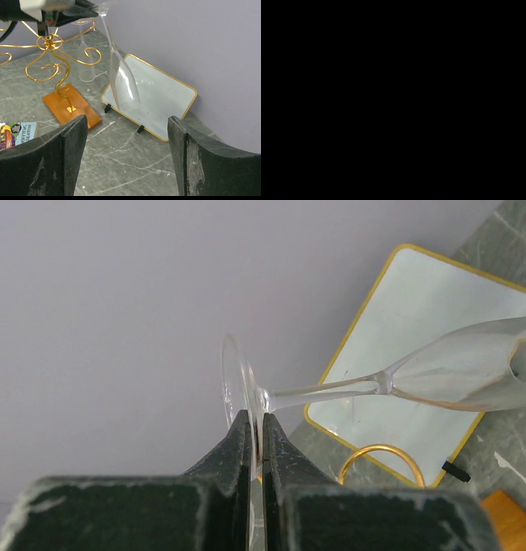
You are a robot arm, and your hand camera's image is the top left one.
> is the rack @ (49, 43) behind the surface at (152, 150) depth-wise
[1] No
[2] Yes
1
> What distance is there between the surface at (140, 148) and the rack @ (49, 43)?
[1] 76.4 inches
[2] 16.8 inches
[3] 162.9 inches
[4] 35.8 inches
2
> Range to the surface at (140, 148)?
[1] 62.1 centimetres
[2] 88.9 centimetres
1
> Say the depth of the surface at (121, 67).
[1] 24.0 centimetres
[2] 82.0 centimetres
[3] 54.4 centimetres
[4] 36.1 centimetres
4
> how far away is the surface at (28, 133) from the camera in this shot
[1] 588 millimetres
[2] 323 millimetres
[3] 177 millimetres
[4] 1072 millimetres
1
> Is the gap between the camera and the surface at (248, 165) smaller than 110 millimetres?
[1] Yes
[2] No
1
